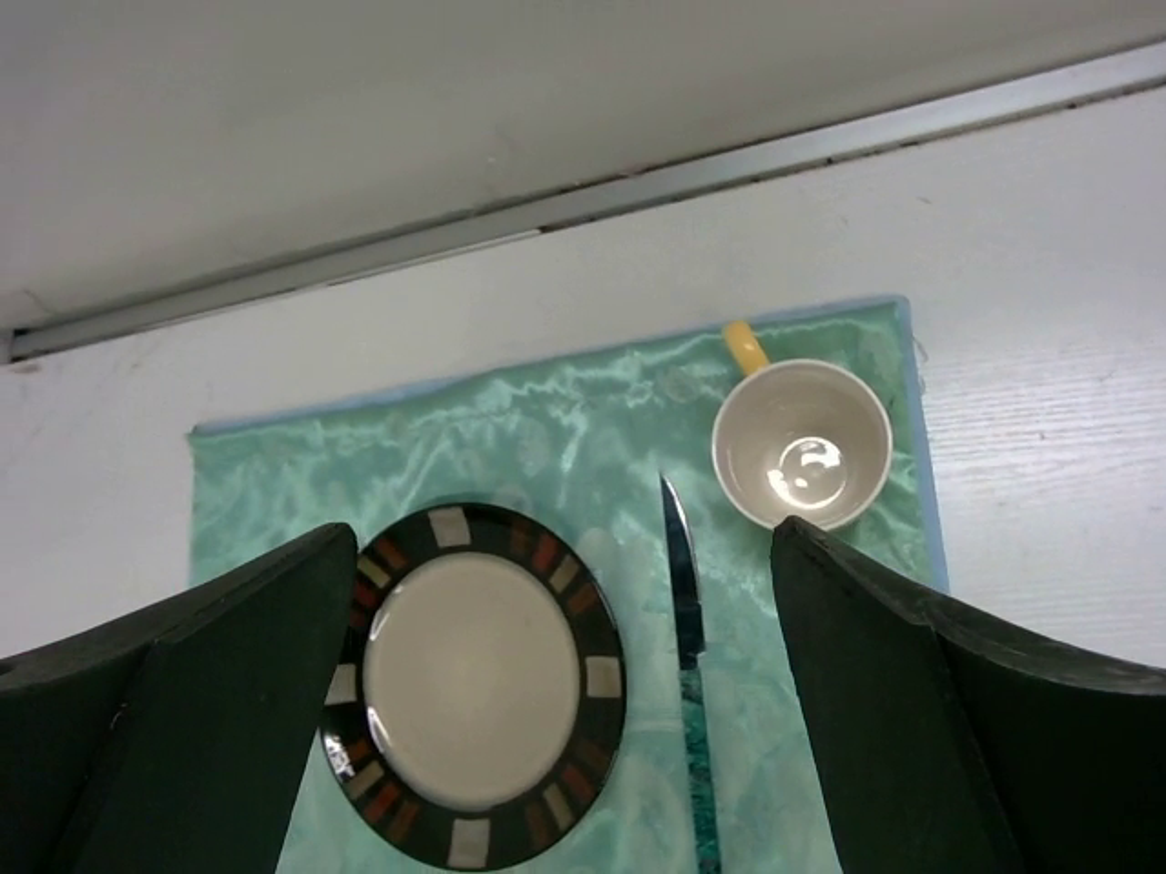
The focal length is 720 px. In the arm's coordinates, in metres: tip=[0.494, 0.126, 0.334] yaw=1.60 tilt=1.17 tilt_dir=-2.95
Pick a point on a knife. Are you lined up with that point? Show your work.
Knife: at (682, 563)
Spot straight below the gripper: (763, 599)
Offset right in the image ~ -0.046 m
Offset up in the image ~ 0.022 m
Image right, in the arm's axes = (cos(yaw), sin(yaw)) = (cos(1.60), sin(1.60)) = (-0.029, 1.000)
Image up, in the arm's axes = (-sin(yaw), cos(yaw)) = (-1.000, -0.029)
Move = offset right * image right + offset up * image up = -0.046 * (-0.029, 1.000) + 0.022 * (-1.000, -0.029) = (-0.021, -0.047) m
New position = tip + move = (0.494, 0.126) + (-0.021, -0.047) = (0.473, 0.079) m
Distance to move = sqrt((-0.021)**2 + (-0.047)**2) = 0.051 m
Lined up (within 0.02 m)? 0.051 >= 0.02, so no
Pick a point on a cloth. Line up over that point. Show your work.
Cloth: at (565, 441)
Spot straight below the gripper: (763, 599)
Offset right in the image ~ -0.117 m
Offset up in the image ~ 0.103 m
Image right, in the arm's axes = (cos(yaw), sin(yaw)) = (cos(1.60), sin(1.60)) = (-0.029, 1.000)
Image up, in the arm's axes = (-sin(yaw), cos(yaw)) = (-1.000, -0.029)
Move = offset right * image right + offset up * image up = -0.117 * (-0.029, 1.000) + 0.103 * (-1.000, -0.029) = (-0.100, -0.120) m
New position = tip + move = (0.494, 0.126) + (-0.100, -0.120) = (0.394, 0.006) m
Distance to move = sqrt((-0.100)**2 + (-0.120)**2) = 0.156 m
Lined up already (within 0.02 m)? 0.156 >= 0.02, so no
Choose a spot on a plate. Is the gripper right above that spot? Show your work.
Plate: at (476, 709)
Spot straight below the gripper: (763, 599)
Offset right in the image ~ -0.185 m
Offset up in the image ~ -0.064 m
Image right, in the arm's axes = (cos(yaw), sin(yaw)) = (cos(1.60), sin(1.60)) = (-0.029, 1.000)
Image up, in the arm's axes = (-sin(yaw), cos(yaw)) = (-1.000, -0.029)
Move = offset right * image right + offset up * image up = -0.185 * (-0.029, 1.000) + (-0.064) * (-1.000, -0.029) = (0.069, -0.183) m
New position = tip + move = (0.494, 0.126) + (0.069, -0.183) = (0.563, -0.057) m
Distance to move = sqrt(0.069**2 + (-0.183)**2) = 0.196 m
Lined up (within 0.02 m)? 0.196 >= 0.02, so no
